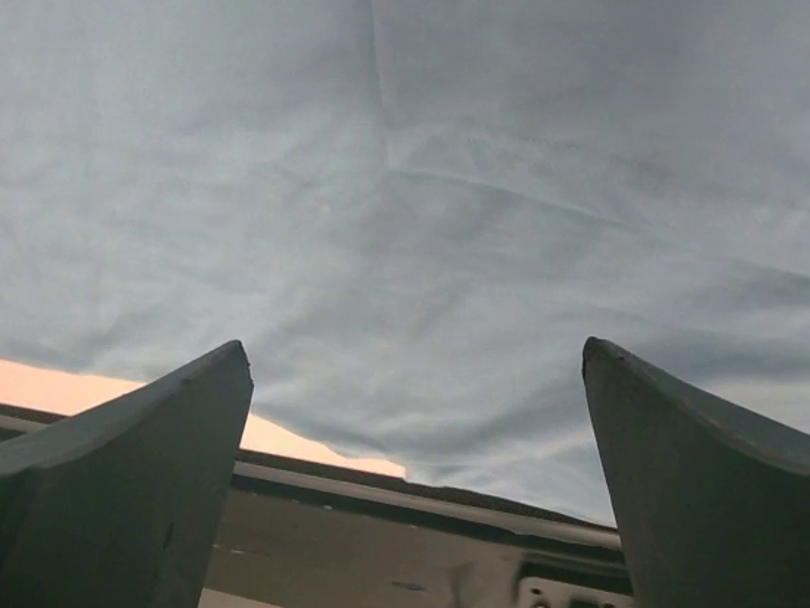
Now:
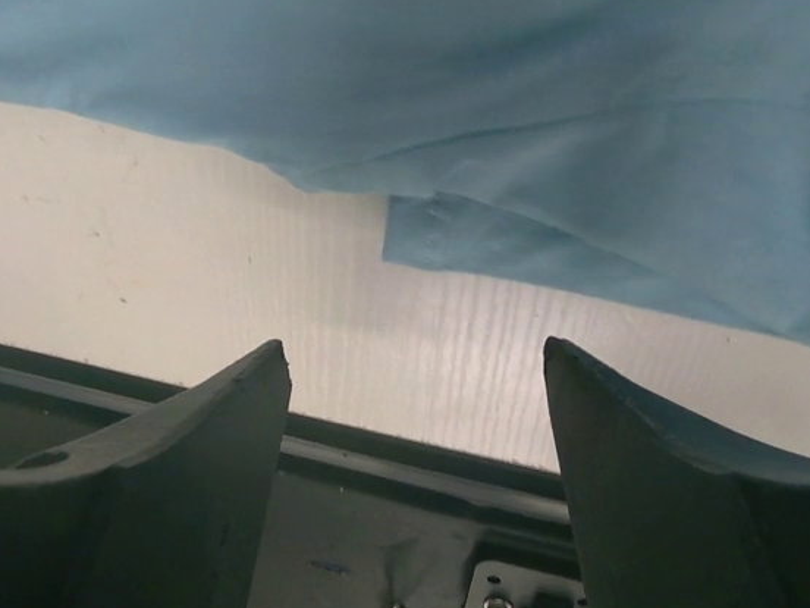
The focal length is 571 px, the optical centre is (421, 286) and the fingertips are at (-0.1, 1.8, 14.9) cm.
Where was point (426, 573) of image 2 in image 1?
[484, 588]
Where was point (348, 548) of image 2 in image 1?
[421, 571]
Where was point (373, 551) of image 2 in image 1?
[440, 572]
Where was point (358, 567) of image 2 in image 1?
[430, 585]
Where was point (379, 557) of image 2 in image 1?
[445, 577]
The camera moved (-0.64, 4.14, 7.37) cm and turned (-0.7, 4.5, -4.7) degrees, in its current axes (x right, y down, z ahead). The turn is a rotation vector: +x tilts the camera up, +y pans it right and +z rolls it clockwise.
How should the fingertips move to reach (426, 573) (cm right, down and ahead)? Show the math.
In image 1: (484, 588)
Lens distortion: small, but the point shifts too little to triangulate reliably
Depth by eye ≈ 27.4 cm
Right of the camera = (x − centre x) × depth ÷ focal length = (426 − 421) × 27.4 ÷ 571 = 0.2 cm
Down from the camera = (y − centre y) × depth ÷ focal length = (573 − 286) × 27.4 ÷ 571 = 13.8 cm
Offset = (right, down, depth) − fingertips = (0.2, 13.8, 27.4) − (-0.1, 1.8, 14.9) = (0.3, 12.0, 12.5) cm
Between the fingers? no
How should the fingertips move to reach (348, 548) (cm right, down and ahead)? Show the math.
In image 1: (421, 571)
Lens distortion: small, but the point shifts too little to triangulate reliably
Depth by eye ≈ 27.7 cm
Right of the camera = (x − centre x) × depth ÷ focal length = (348 − 421) × 27.7 ÷ 571 = -3.5 cm
Down from the camera = (y − centre y) × depth ÷ focal length = (548 − 286) × 27.7 ÷ 571 = 12.7 cm
Offset = (right, down, depth) − fingertips = (-3.5, 12.7, 27.7) − (-0.1, 1.8, 14.9) = (-3.4, 10.9, 12.8) cm
Between the fingers? no
